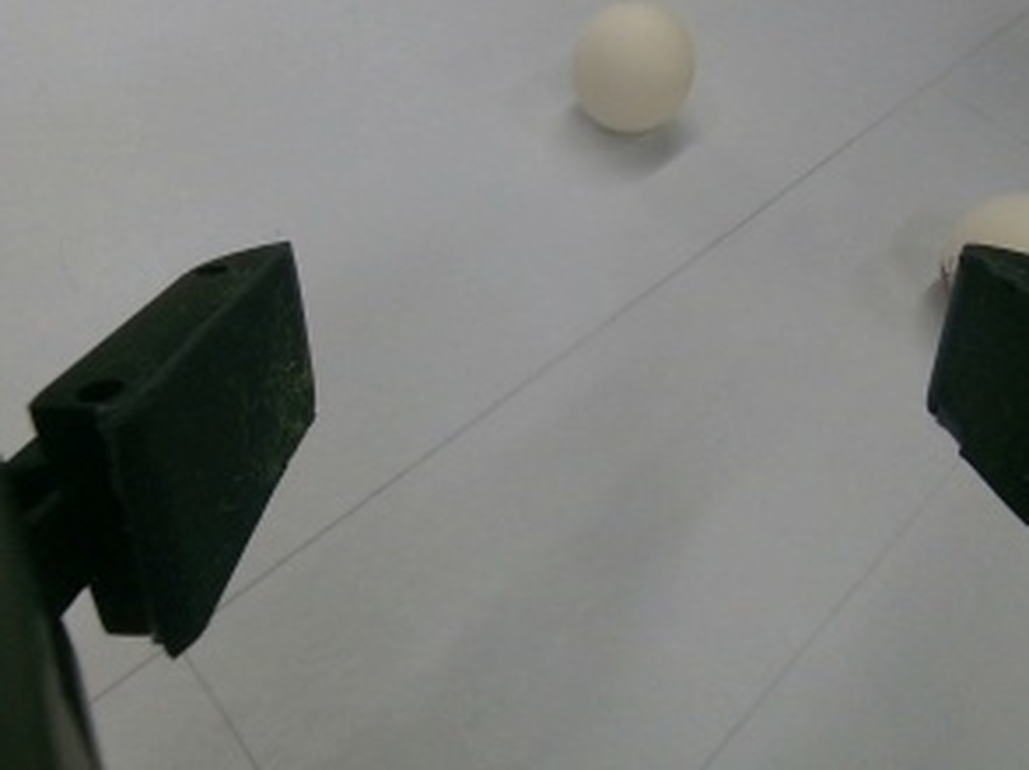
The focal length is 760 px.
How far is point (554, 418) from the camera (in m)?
0.196
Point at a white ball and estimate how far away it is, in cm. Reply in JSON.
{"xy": [631, 50], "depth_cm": 22.8}
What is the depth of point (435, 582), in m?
0.170
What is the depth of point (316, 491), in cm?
17.9
